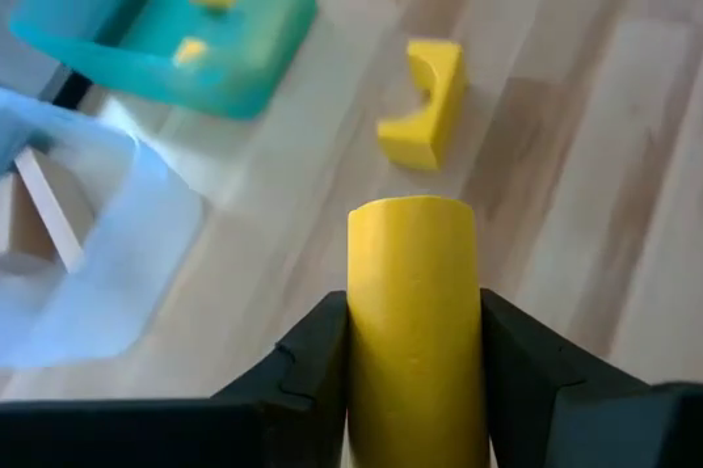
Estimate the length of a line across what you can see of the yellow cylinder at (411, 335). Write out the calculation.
True size ≈ 2.6 cm
Opposite edges: (351, 338), (480, 332)
Size in the image = √((480 − 351)² + (338 − 332)²) = 129 px
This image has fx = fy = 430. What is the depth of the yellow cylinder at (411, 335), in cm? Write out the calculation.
Distance from the camera = focal length × true size / size in the image = 430 × 2.6 / 129 = 8.7 cm
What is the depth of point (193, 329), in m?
0.238
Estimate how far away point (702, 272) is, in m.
0.178
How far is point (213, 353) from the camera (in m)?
0.230
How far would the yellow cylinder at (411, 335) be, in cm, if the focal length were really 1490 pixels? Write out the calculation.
Distance from the camera = focal length × true size / size in the image = 1490 × 2.6 / 129 = 30.0 cm
